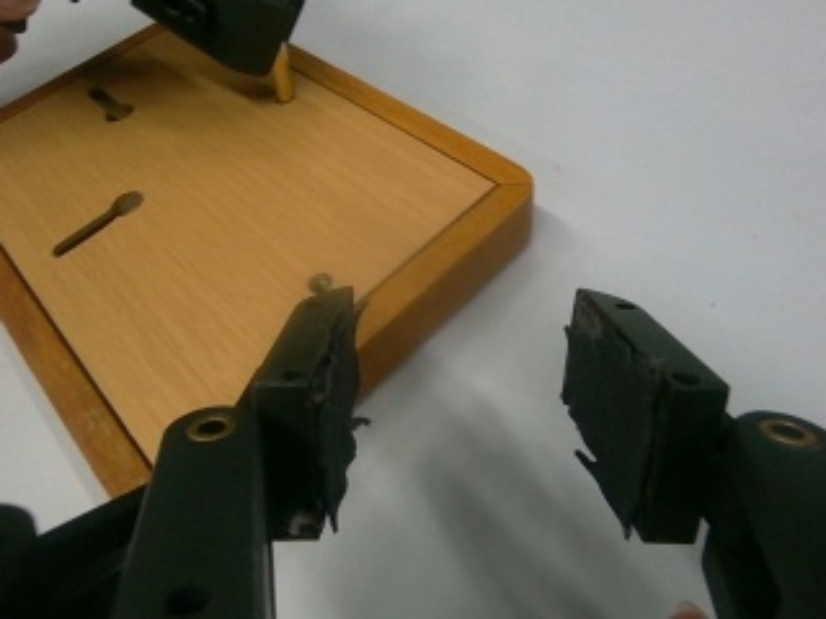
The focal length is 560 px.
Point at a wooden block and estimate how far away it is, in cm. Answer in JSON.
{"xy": [326, 184], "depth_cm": 15.0}
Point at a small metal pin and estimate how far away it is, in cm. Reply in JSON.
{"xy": [127, 199], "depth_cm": 15.8}
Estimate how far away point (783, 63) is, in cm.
18.4
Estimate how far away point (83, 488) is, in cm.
13.4
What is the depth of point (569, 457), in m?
0.12
